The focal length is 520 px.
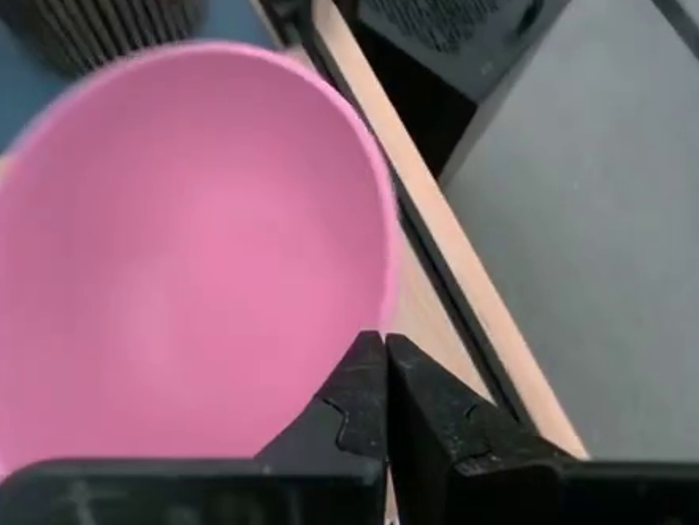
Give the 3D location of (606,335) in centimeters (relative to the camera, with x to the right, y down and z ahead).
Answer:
(57.9, 16.5, 117.2)

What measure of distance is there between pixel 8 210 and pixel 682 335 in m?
1.360

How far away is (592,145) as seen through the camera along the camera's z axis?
51.76 inches

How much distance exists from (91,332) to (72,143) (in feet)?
0.237

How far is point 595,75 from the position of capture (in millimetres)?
1384

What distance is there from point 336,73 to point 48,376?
234mm

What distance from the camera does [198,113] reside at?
196 millimetres

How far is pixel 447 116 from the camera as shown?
692 millimetres

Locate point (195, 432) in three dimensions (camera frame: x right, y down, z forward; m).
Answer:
(-0.059, 0.065, 0.194)

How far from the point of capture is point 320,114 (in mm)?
171

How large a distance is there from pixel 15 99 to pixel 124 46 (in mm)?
81

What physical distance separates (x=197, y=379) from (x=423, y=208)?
16.6cm

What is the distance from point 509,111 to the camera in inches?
51.83

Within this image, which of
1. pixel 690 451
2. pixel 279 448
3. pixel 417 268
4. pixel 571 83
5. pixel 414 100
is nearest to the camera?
pixel 279 448

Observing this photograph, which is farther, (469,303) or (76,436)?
(469,303)

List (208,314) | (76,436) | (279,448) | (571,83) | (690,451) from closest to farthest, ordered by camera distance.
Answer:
(279,448) → (76,436) → (208,314) → (690,451) → (571,83)

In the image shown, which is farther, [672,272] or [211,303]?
[672,272]

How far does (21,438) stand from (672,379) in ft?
4.316

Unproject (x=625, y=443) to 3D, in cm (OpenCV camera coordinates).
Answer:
(59.0, 38.7, 110.8)

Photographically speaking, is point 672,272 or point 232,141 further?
point 672,272

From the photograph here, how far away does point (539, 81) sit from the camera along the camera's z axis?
1.356 meters

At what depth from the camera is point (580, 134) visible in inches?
51.97

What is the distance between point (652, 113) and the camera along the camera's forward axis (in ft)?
4.484
